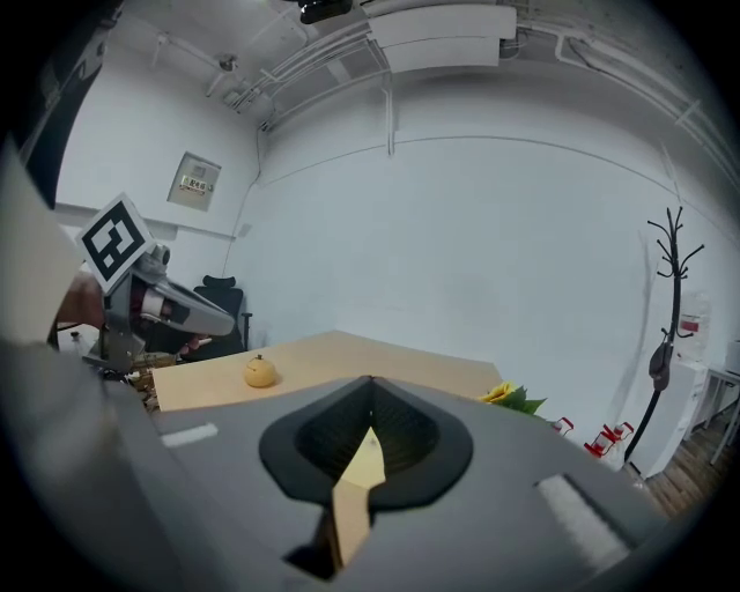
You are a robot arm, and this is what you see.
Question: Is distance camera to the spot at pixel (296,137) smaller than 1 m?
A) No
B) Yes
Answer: A

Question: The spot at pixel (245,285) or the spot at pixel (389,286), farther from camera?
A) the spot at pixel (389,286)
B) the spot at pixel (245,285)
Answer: B

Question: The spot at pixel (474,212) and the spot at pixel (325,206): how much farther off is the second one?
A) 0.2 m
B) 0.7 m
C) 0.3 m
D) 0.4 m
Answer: D

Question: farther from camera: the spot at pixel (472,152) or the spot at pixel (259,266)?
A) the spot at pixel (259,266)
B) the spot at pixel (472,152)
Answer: A

